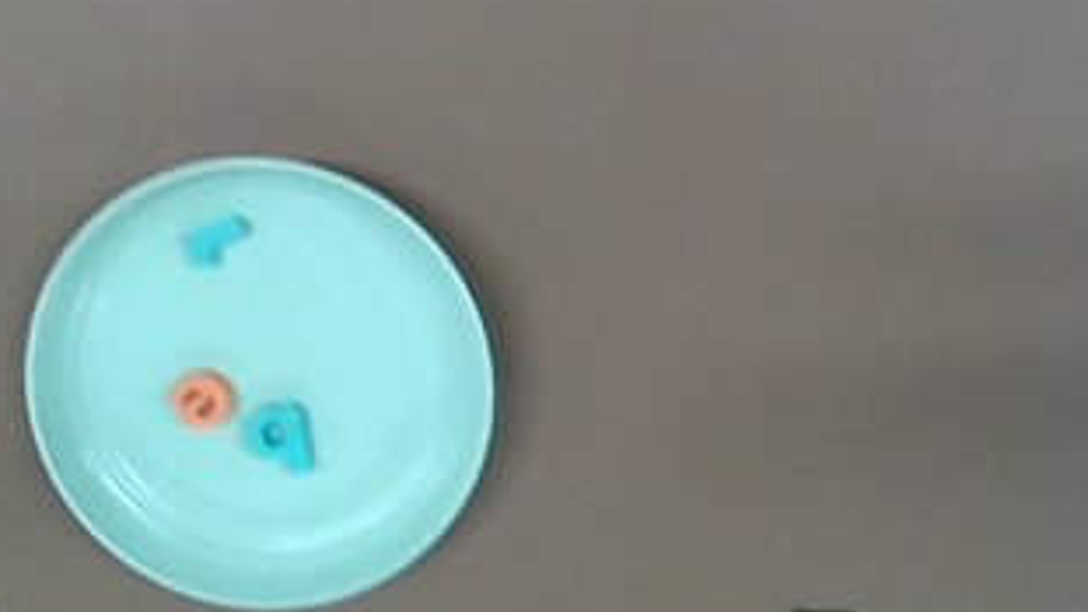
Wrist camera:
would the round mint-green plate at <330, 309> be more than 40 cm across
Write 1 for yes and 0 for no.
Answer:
0
